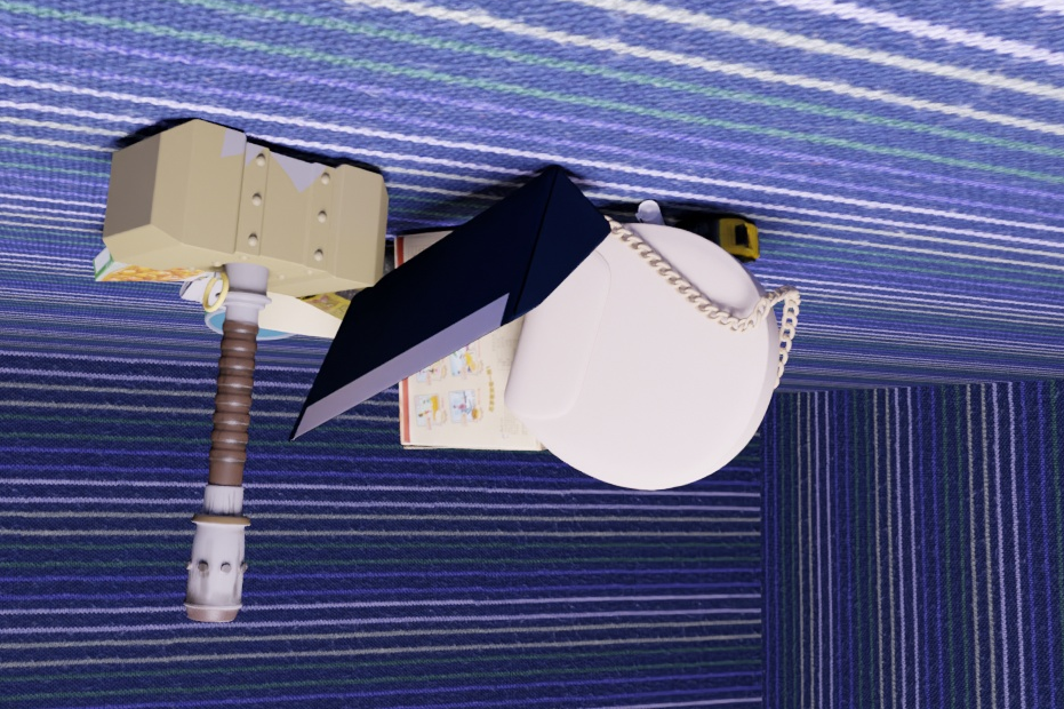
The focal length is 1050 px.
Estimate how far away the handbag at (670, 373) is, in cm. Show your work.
Edges: (713, 244), (584, 474)
Physical size ≈ 21.6 cm
Apparent size = √((713 - 584)² + (474 - 244)²) = 264 px
Depth = focal length × physical size / apparent size = 1050 × 21.6 / 264 = 85.9 cm
